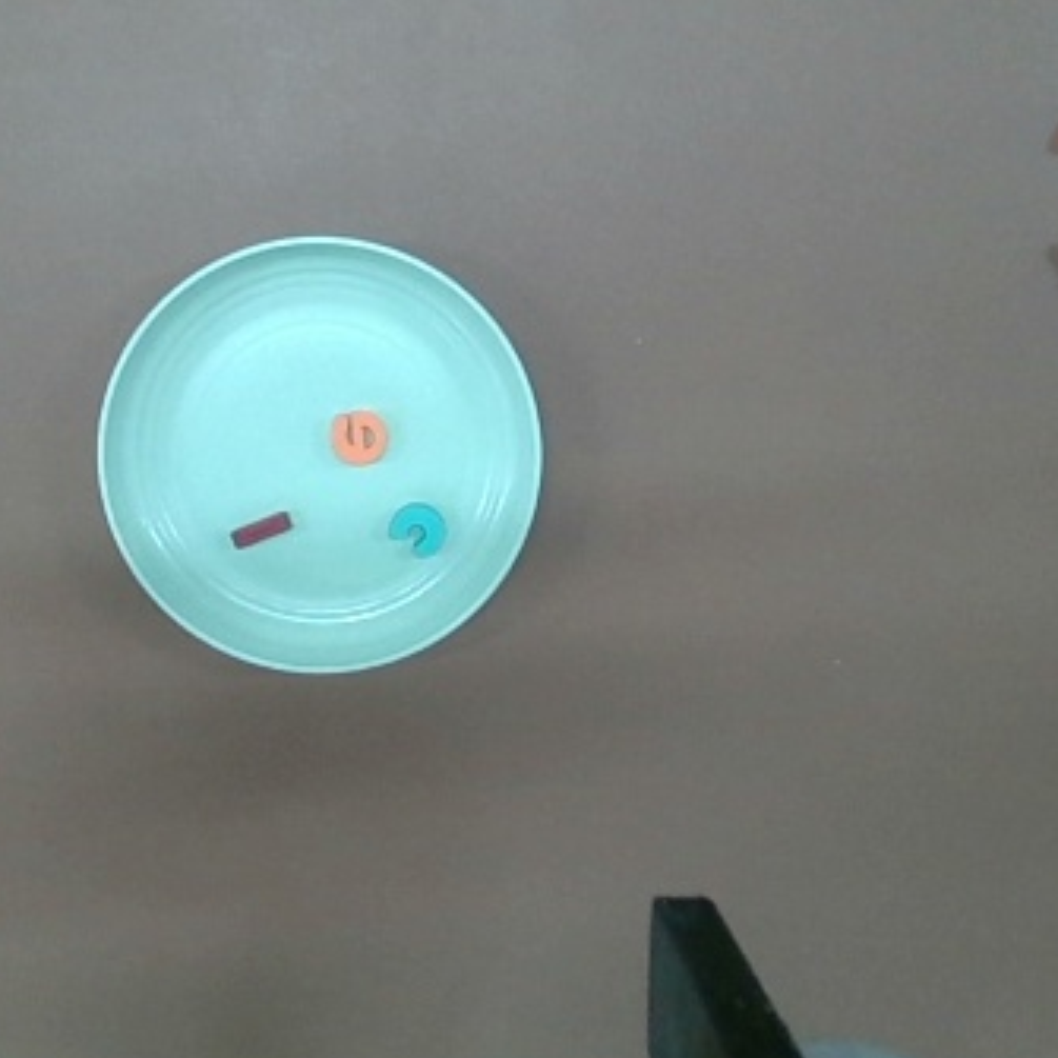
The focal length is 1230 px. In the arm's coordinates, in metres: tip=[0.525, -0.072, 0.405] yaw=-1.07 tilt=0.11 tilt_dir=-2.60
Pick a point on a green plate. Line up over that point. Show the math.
Green plate: pixel (235, 371)
Spot straight below the gripper: (342, 429)
Gap right in the picture ≈ -0.048 m
Gap up in the picture ≈ 0.027 m
Picture right, in the arm's axes = (cos(yaw), sin(yaw)) = (cos(-1.07), sin(-1.07)) = (0.480, -0.877)
Picture up, in the arm's axes = (-sin(yaw), cos(yaw)) = (0.877, 0.480)
Move = gap right × picture right + gap up × picture up = -0.048 × (0.480, -0.877) + 0.027 × (0.877, 0.480) = (0.001, 0.055) m
Target = tip + move = (0.525, -0.072) + (0.001, 0.055) = (0.526, -0.017) m
Distance to move = √(0.001² + 0.055²) = 0.055 m
Lined up to begin with (within 0.02 m)? 0.055 ≥ 0.02, so no
